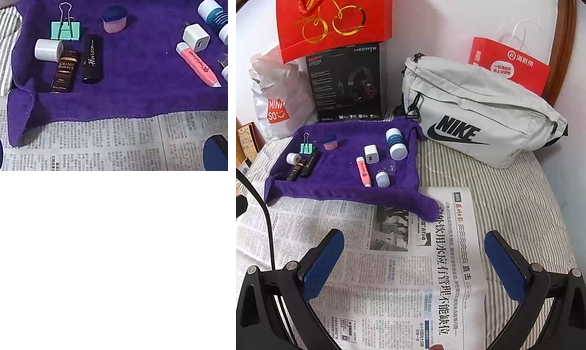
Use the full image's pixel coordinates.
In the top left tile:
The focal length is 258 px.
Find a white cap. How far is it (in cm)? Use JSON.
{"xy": [48, 50], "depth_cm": 32.4}
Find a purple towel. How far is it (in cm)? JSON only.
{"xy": [141, 75], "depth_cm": 32.6}
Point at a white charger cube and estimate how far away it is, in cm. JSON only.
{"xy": [195, 37], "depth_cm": 33.5}
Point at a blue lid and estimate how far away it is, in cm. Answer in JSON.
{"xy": [113, 16], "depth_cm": 35.8}
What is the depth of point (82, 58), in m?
0.345
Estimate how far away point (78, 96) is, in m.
0.270
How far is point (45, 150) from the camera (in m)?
0.267
